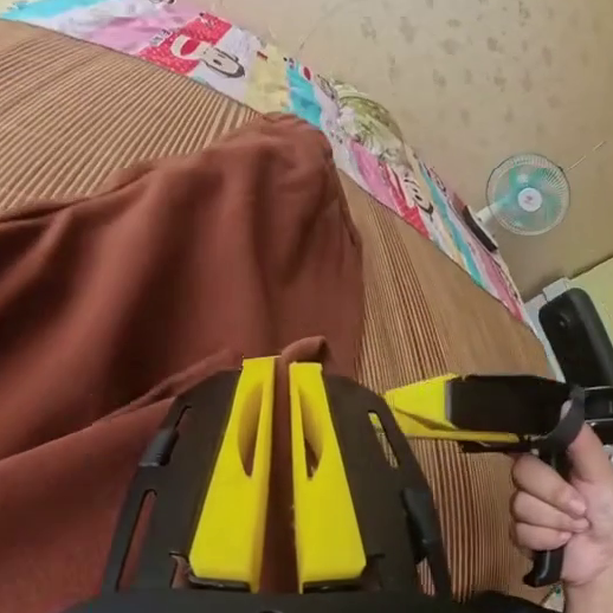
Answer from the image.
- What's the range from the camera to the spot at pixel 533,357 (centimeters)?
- 96 cm
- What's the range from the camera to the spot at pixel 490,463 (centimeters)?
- 43 cm
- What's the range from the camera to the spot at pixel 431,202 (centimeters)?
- 111 cm
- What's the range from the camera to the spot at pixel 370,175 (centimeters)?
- 83 cm
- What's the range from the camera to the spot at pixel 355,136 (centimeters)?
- 96 cm
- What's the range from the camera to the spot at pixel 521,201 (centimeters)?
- 127 cm
